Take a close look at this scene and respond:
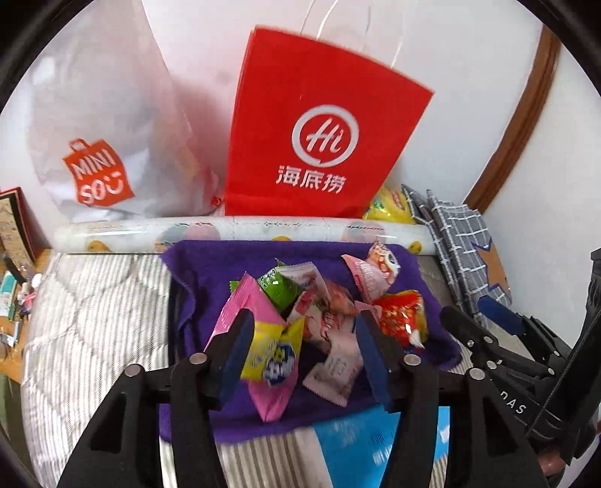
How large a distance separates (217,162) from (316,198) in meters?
0.182

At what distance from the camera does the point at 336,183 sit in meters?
0.311

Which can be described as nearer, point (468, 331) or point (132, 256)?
point (468, 331)

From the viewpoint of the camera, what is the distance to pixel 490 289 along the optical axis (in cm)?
38.1

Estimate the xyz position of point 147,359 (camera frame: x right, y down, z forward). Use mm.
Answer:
(-160, 105, 176)

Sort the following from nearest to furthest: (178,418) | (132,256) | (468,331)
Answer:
(178,418) < (468,331) < (132,256)

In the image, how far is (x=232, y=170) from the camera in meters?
0.269

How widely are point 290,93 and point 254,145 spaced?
7.6cm

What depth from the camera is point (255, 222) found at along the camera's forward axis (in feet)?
0.908

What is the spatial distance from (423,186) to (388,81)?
0.385 meters

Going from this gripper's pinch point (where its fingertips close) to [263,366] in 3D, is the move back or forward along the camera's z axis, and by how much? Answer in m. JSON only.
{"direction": "forward", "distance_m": 0.023}

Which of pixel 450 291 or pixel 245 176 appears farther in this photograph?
pixel 450 291

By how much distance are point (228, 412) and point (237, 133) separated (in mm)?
289

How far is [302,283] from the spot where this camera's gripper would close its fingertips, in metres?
0.087

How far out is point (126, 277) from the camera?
0.222 meters

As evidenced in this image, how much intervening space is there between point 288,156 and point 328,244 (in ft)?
0.413

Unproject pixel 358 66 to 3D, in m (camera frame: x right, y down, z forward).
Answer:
(0.058, -0.206, 0.184)

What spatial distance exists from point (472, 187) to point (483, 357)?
0.670m

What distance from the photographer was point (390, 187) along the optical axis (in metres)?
0.487

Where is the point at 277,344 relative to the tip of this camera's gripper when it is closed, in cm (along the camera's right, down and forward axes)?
(-2.1, 3.3, 3.7)

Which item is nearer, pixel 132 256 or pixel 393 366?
pixel 393 366

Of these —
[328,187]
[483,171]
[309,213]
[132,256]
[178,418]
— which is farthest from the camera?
[483,171]

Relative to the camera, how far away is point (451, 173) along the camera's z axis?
504 mm

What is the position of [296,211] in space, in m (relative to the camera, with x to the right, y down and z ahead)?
(-0.012, -0.065, 0.337)

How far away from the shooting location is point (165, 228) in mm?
233

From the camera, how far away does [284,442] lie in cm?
16.4

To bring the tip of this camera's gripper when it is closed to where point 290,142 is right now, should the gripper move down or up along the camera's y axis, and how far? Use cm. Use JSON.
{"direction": "up", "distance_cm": 17.1}
